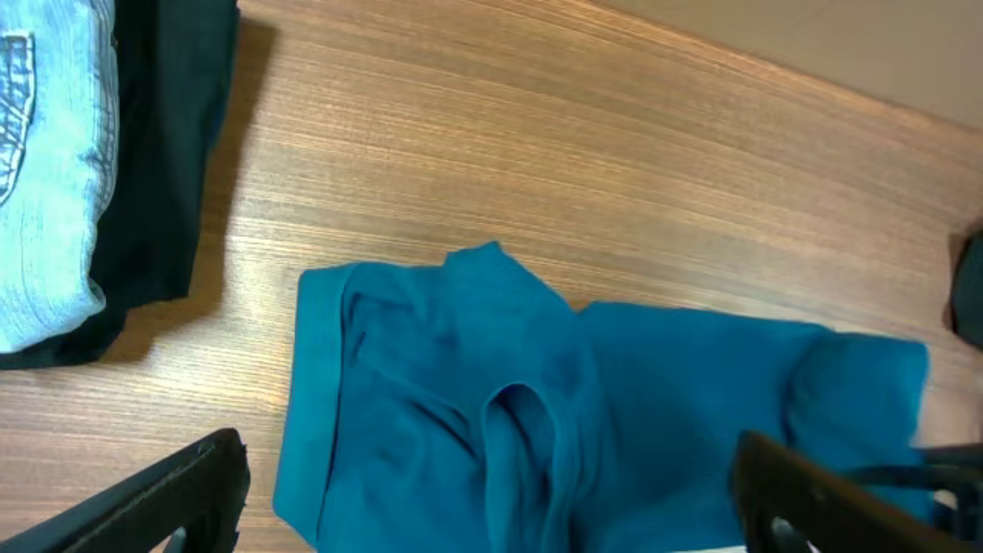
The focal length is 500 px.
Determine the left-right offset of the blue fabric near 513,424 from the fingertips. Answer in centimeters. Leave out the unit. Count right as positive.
+1.5

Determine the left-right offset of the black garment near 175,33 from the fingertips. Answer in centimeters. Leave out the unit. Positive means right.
-20.1

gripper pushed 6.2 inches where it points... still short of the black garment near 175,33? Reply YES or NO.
YES.

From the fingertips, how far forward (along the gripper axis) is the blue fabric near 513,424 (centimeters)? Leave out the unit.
19.2

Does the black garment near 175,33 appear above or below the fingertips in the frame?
Above.

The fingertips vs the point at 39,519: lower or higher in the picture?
Higher.

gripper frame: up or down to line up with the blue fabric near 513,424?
down

